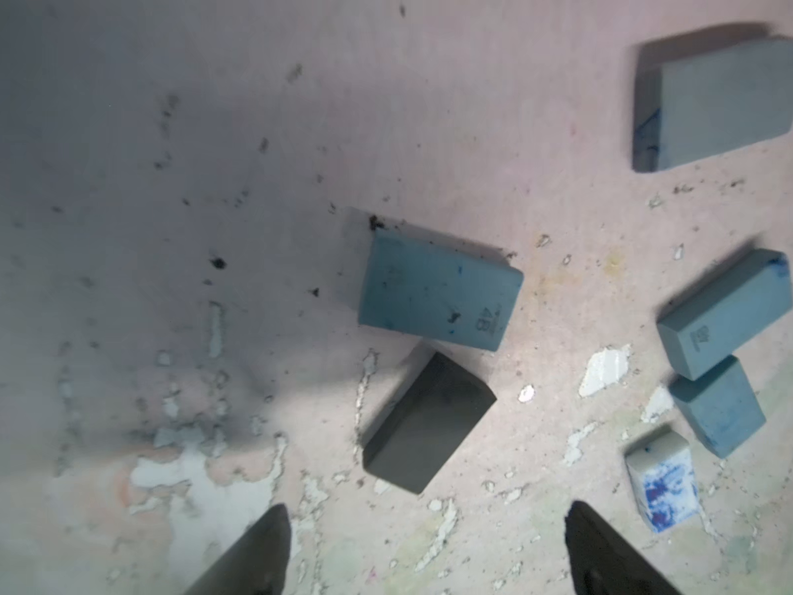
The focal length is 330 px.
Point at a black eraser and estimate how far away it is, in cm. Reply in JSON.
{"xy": [426, 422], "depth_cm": 10.6}
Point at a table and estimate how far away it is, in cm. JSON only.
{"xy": [169, 153], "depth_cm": 7.5}
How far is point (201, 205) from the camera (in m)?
0.079
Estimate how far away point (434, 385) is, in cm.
10.3
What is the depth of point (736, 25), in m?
0.088
